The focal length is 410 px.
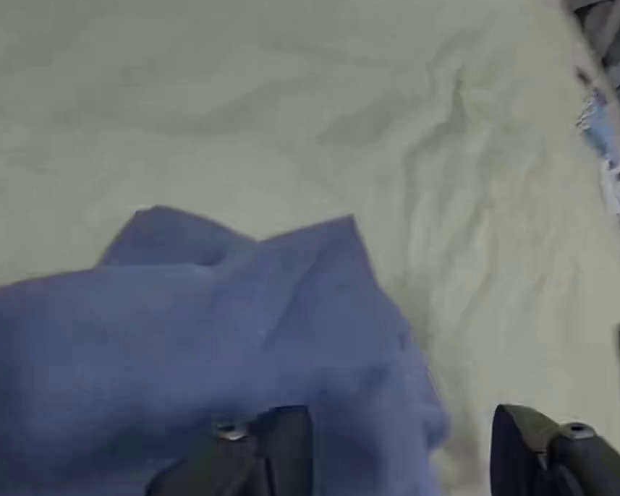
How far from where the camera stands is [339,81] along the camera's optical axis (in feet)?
0.925

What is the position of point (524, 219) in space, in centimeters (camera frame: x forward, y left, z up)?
(34.7, -19.9, 2.6)

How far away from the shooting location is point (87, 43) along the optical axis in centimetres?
19.8

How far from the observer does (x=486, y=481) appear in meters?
0.237

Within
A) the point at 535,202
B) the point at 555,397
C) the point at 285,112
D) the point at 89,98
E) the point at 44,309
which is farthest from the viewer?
the point at 535,202

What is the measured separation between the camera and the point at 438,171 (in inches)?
11.97

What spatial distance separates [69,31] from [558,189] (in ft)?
1.543

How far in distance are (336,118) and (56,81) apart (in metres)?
0.177

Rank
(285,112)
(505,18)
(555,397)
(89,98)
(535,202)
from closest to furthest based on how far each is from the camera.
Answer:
(89,98)
(285,112)
(555,397)
(535,202)
(505,18)

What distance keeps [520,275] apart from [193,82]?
0.292 m

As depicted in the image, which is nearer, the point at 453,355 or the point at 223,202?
the point at 223,202

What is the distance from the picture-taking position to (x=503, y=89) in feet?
1.330

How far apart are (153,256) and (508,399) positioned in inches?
10.17

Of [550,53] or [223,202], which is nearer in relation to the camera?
[223,202]

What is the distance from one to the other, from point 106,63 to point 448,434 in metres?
0.301

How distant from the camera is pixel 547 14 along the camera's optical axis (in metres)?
0.634

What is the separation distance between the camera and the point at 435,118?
323 mm

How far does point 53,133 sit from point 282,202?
0.129m

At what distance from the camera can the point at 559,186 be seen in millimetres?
403

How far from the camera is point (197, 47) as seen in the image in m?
0.232

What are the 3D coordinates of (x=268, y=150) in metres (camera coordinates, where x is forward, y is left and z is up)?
(0.237, 0.025, 0.057)

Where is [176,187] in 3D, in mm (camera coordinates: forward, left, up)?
(204, 69, 30)

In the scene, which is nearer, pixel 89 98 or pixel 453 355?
pixel 89 98
